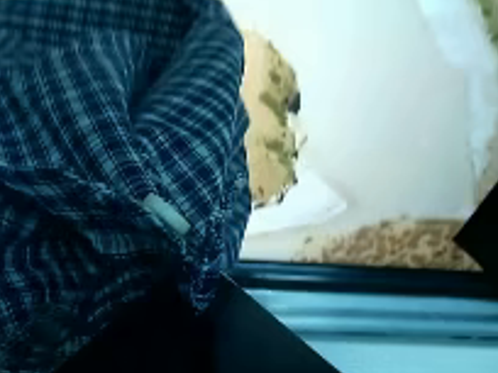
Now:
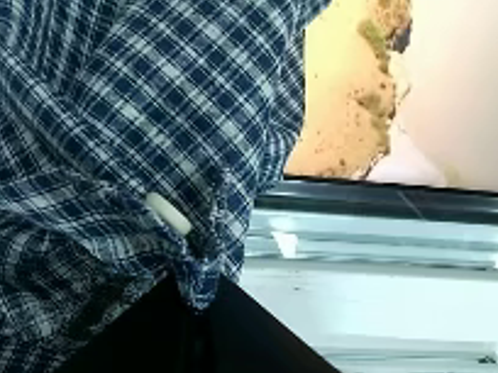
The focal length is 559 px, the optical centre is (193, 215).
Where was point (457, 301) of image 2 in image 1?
[412, 370]
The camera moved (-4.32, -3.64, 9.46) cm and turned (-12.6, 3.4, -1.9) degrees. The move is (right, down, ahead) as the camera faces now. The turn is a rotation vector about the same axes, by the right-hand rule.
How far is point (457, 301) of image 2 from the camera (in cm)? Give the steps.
Match in image 1: (412, 370)
Lens distortion: small
With the camera's turn undone = (412, 370) rotated by (12.6, -3.4, 1.9) degrees = (364, 248)
Parallax in x = 364 − 457 = -93 px
Pixels from centre = 364 − 193 = 171 px
Depth = (focal length × move right − pixels from centre × move ahead) ÷ parallax = (559 × (-4.32) − 171 × 9.46) ÷ (-93) = (-2414.88 − 1617.66) ÷ (-93) = -4032.54 ÷ (-93) = 43.4 cm
